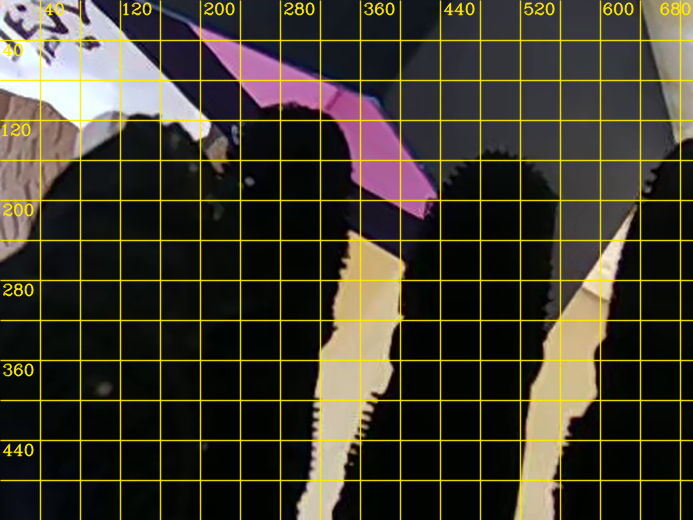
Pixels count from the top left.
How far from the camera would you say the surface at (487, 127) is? 8.3 in
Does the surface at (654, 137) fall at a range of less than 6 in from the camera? Nope
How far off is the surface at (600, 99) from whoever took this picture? 9.6 in
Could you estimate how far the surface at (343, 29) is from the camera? 7.5 in
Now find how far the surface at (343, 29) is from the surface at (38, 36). 7.0 in
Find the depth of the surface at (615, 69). 9.6 in
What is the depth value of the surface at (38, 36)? 12.9 in
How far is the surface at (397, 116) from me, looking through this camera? 7.3 in
